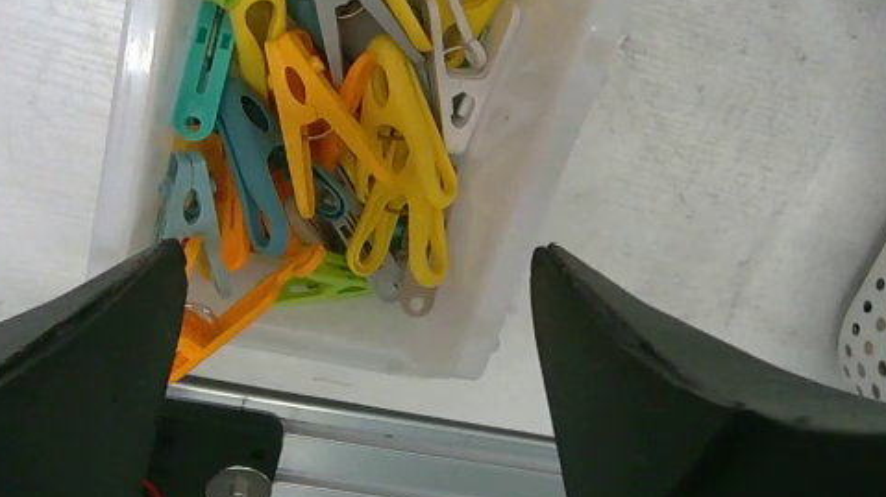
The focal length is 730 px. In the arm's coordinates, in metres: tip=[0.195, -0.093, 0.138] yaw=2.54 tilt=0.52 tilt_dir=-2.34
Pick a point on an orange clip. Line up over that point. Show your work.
Orange clip: pixel (306, 100)
Going straight down, the gripper lands at: (350, 142)
Offset right in the image ≈ -0.013 m
Offset up in the image ≈ 0.012 m
Image right, in the arm's axes = (cos(yaw), sin(yaw)) = (cos(2.54), sin(2.54)) = (-0.824, 0.566)
Image up, in the arm's axes = (-sin(yaw), cos(yaw)) = (-0.566, -0.824)
Move = offset right · image right + offset up · image up = -0.013 · (-0.824, 0.566) + 0.012 · (-0.566, -0.824) = (0.004, -0.017) m
Goal = tip + move = (0.195, -0.093) + (0.004, -0.017) = (0.199, -0.110) m
Distance to move = √(0.004² + (-0.017)²) = 0.017 m
Already lined up (within 0.02 m)? 0.017 < 0.02, so yes
